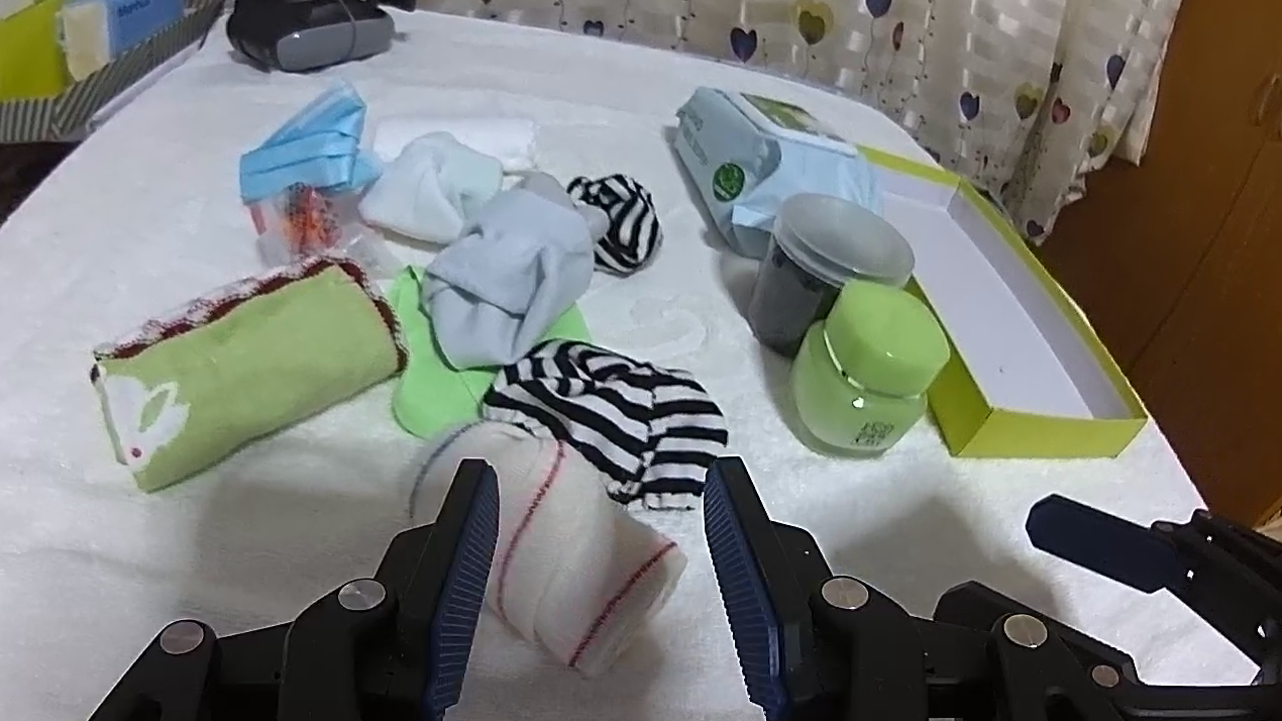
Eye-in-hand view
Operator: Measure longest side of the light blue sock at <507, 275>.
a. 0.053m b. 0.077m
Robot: b
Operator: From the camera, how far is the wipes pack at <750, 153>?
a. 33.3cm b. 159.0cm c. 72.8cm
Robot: a
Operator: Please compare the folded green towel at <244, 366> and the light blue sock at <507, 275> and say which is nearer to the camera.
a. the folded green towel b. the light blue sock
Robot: a
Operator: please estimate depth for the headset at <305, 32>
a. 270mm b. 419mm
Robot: b
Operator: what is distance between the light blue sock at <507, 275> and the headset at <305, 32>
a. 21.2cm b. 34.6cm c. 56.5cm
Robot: b
